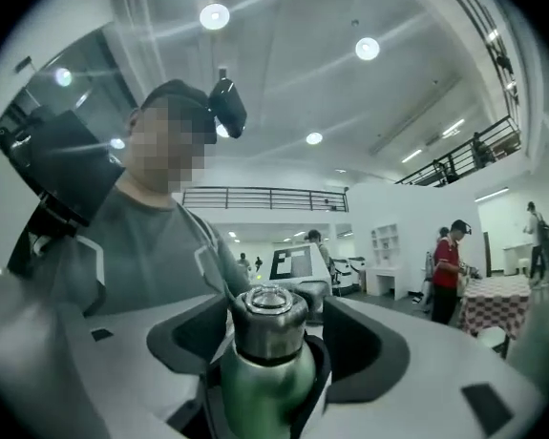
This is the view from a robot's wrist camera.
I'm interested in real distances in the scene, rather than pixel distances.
The spot at pixel <253, 135> and the spot at pixel <264, 161>: distance? -> Roughly 1.33 m.
From the camera's viewpoint, is the spot at pixel <368, 266> closer in than the spot at pixel <264, 161>? Return a boolean. -> True
What distance is there between the spot at pixel <246, 175> and the spot at pixel <368, 266>? -> Roughly 5.45 m.
Please tell me the depth of the spot at pixel <407, 264> as seen from the camera. -> Roughly 2.74 m.
How do the spot at pixel <385, 167> and the spot at pixel <361, 197> compare, which is closer to the camera? -> The spot at pixel <361, 197>.
is the camera less than 4 m away from the spot at pixel <253, 135>
Return a boolean. -> False
How far is the spot at pixel <246, 175> from me, looking through this camera? -> Roughly 5.56 m.
